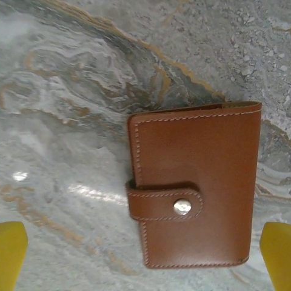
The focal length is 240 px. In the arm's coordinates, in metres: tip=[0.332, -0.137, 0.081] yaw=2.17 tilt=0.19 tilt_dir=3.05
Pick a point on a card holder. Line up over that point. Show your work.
Card holder: pixel (194, 185)
Spot straight below the gripper: (133, 183)
Gap right in the picture: about 0.035 m
Gap up in the picture: about -0.001 m
Picture right, in the arm's axes = (cos(yaw), sin(yaw)) = (cos(2.17), sin(2.17)) = (-0.564, 0.826)
Picture up, in the arm's axes = (-sin(yaw), cos(yaw)) = (-0.826, -0.564)
Move = gap right * picture right + gap up * picture up = 0.035 * (-0.564, 0.826) + (-0.001) * (-0.826, -0.564) = (-0.019, 0.029) m
Target = tip + move = (0.332, -0.137) + (-0.019, 0.029) = (0.313, -0.108) m
Length of the move = sqrt((-0.019)^2 + 0.029^2) = 0.035 m
Already lined up (within 0.02 m)? 0.035 >= 0.02, so no
